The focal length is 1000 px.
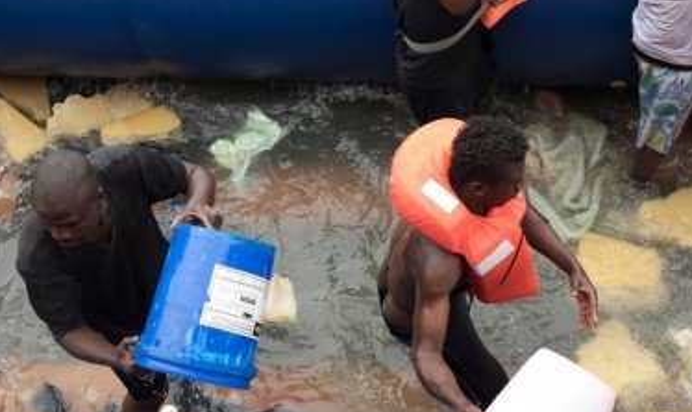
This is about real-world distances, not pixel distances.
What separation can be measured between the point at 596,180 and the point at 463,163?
1.60 m

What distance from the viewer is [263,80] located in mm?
4068

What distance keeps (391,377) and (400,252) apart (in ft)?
2.78

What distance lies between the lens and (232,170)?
387 centimetres

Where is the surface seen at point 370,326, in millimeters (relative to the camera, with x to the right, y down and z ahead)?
(87, 411, 3445)

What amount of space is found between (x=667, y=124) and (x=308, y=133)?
54.7 inches

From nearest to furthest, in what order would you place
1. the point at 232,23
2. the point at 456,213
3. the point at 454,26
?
the point at 456,213 → the point at 454,26 → the point at 232,23

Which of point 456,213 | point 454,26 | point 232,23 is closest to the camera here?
point 456,213

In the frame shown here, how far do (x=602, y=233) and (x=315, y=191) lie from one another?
1.08 meters

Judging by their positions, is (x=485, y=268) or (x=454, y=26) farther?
(x=454, y=26)

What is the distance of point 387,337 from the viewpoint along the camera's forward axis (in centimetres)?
341

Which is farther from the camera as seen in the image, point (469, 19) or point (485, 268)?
point (469, 19)

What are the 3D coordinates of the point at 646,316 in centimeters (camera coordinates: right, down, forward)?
(102, 37, 336)

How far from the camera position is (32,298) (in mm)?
2478

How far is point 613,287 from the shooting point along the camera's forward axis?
11.3 ft

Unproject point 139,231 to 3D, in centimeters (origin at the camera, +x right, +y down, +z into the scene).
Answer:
(-53, 7, 258)

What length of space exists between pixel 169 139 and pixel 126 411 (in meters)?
1.27

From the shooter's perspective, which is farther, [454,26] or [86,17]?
[86,17]

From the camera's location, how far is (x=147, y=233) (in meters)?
2.63

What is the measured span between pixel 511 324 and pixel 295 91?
1.38 metres

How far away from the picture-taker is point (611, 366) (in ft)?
10.6

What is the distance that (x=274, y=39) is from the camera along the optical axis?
3.74m

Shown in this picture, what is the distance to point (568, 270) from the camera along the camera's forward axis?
8.79 feet
